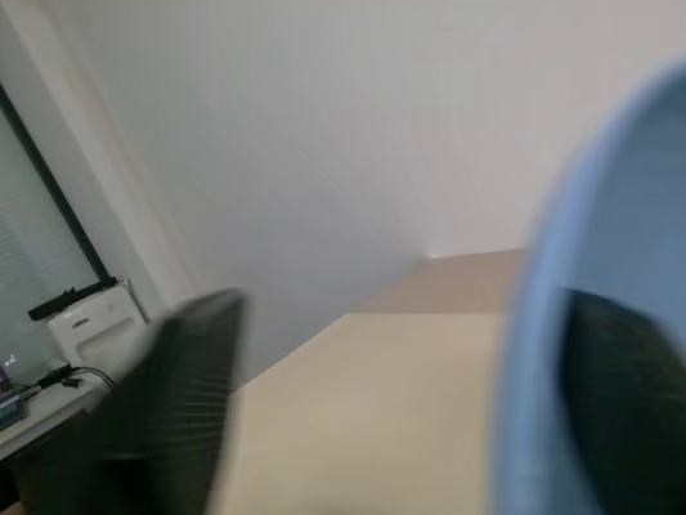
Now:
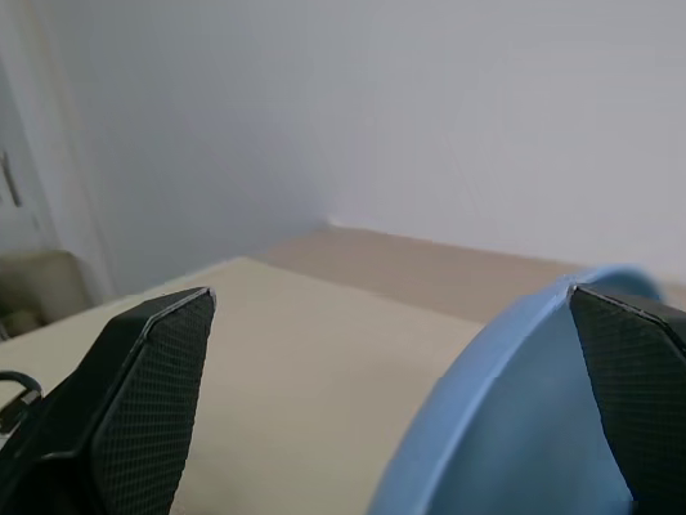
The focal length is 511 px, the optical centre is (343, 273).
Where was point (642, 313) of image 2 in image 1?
on the gripper
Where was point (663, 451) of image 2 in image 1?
on the gripper
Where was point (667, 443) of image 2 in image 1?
on the gripper
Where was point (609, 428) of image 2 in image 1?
on the gripper
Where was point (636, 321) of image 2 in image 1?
on the gripper
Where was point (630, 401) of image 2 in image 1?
on the gripper
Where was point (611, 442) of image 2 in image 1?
on the gripper
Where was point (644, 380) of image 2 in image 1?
on the gripper
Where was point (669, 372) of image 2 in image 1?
on the gripper
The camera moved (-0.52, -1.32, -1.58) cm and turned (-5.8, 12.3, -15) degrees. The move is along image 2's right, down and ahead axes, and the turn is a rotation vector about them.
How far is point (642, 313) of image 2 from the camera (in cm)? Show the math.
Match in image 1: it moves with the camera, so can't triangulate
Depth ≈ 7.8 cm
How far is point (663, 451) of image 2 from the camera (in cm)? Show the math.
Match in image 1: it moves with the camera, so can't triangulate
Depth ≈ 7.0 cm
